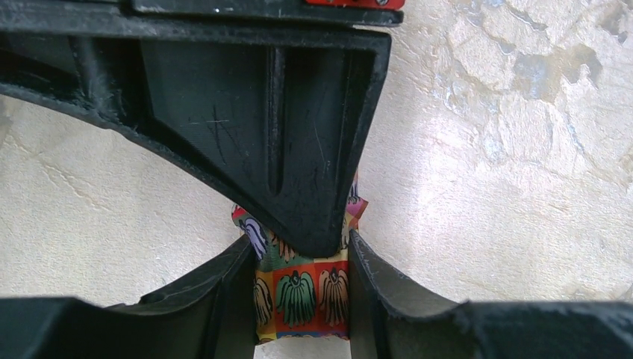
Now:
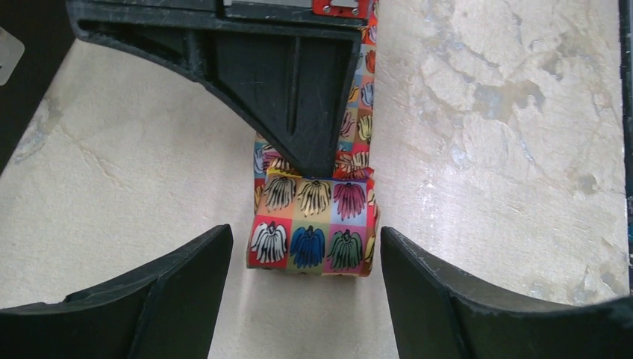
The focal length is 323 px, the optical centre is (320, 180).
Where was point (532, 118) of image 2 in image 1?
[584, 95]
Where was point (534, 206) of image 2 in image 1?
[580, 205]
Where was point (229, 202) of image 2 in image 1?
[225, 219]
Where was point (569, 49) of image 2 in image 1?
out of view
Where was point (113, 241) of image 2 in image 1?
[98, 271]
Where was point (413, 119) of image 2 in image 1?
[438, 104]
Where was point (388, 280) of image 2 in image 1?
on the gripper
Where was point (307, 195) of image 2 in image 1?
moved
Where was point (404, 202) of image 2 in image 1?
[428, 208]
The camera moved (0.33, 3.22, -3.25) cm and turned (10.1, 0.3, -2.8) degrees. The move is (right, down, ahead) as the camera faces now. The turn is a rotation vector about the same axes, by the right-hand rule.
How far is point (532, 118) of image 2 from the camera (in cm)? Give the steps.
In image 1: (584, 95)
Lens distortion: small
Corrected for the turn = (584, 95) rotated by (-10.1, -0.3, 2.8) degrees = (577, 166)
Shift in y = 166 − 118 = 48 px
Pixels from centre = 166 − 180 = -14 px
Depth = (focal length × move down − pixels from centre × move ahead) ÷ shift = (323 × 3.22 − (-14) × (-3.25)) ÷ 48 = (1040.06 − 45.5) ÷ 48 = 994.56 ÷ 48 = 20.7 cm
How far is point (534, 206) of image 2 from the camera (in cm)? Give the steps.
In image 1: (580, 205)
Lens distortion: small
Corrected for the turn = (580, 205) rotated by (-10.1, -0.3, 2.8) degrees = (583, 277)
Shift in y = 277 − 206 = 71 px
Pixels from centre = 277 − 180 = 97 px
Depth = (focal length × move down − pixels from centre × move ahead) ÷ shift = (323 × 3.22 − 97 × (-3.25)) ÷ 71 = (1040.06 − (-315.25)) ÷ 71 = 1355.31 ÷ 71 = 19.1 cm
